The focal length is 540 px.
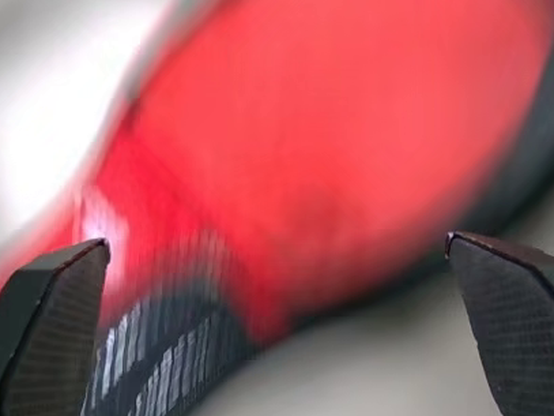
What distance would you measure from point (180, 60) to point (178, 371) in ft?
0.440

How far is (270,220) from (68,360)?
0.119 metres

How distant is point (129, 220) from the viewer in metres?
0.205

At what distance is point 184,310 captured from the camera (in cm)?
18.0

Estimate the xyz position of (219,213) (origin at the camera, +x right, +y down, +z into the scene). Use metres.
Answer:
(-0.021, 0.002, 0.199)

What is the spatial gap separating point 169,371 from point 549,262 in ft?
0.411

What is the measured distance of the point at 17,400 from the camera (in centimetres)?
5.9

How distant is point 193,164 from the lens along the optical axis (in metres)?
0.211

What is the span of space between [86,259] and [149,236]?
111 millimetres

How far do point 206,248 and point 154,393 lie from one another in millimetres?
52

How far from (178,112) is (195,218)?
0.051 meters

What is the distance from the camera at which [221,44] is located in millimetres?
231

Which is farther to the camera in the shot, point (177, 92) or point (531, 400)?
point (177, 92)

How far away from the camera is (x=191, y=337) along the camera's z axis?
0.578 ft

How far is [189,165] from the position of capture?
0.211 meters

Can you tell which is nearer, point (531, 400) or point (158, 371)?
point (531, 400)

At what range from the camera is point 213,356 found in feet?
0.573

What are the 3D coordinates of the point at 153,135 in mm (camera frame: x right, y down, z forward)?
(-52, -30, 221)

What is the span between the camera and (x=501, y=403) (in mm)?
89

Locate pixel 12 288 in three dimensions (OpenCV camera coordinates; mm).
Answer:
(-37, 11, 73)
